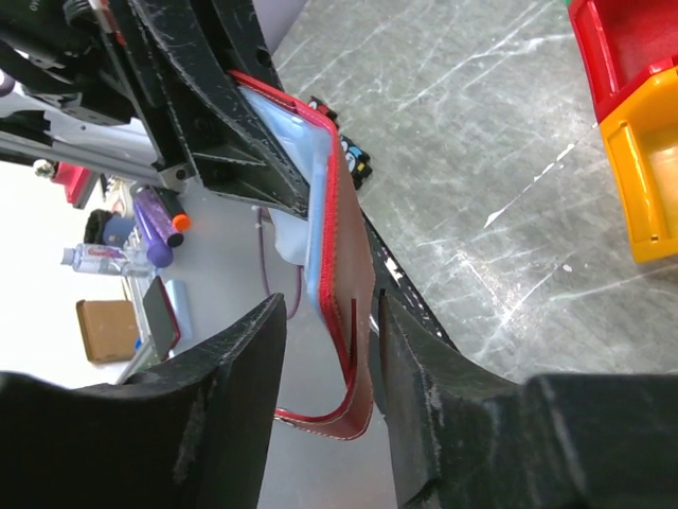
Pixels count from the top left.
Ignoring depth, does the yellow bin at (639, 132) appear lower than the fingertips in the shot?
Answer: no
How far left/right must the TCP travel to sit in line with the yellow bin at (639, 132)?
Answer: right by 0.243 m
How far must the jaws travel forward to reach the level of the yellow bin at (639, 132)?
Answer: 0.212 m
